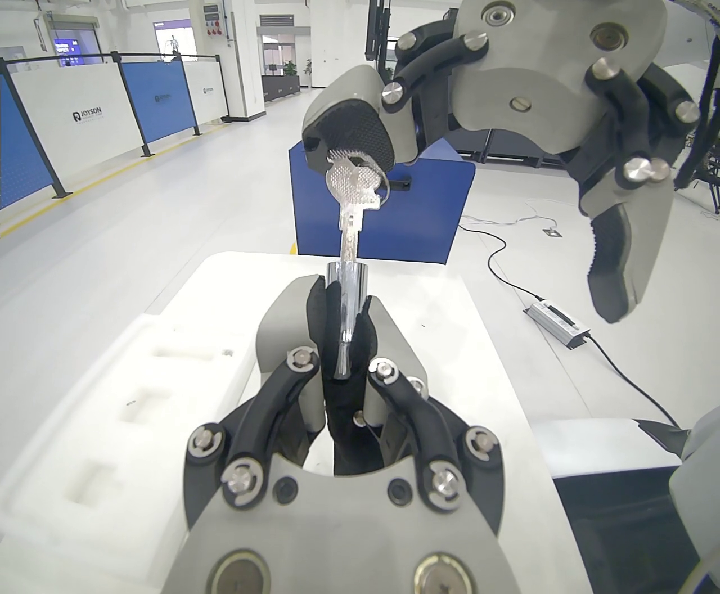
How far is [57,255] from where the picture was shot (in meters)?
1.707

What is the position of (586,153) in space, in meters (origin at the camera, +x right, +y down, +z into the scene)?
(0.092, -0.056, 0.096)

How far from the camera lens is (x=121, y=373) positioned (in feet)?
1.165

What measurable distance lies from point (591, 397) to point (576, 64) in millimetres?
1425

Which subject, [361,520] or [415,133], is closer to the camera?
[361,520]

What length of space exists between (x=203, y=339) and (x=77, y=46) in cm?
638.3

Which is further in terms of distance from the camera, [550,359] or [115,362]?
[550,359]

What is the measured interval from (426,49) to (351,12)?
292.65 inches

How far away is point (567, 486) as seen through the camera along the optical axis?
535 millimetres

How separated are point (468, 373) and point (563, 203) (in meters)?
3.345

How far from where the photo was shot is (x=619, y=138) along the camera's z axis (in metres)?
0.082

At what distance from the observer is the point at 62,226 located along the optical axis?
202.6 cm

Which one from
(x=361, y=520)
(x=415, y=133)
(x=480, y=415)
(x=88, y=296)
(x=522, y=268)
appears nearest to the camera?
(x=361, y=520)

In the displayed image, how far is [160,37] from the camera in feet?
13.997

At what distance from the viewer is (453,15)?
96 millimetres

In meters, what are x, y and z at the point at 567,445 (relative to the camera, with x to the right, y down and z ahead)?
(0.516, 0.332, 0.588)

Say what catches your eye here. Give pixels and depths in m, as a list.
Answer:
- key (352,192): 0.130 m
- lock (348,305): 0.116 m

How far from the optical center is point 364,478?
6.2cm
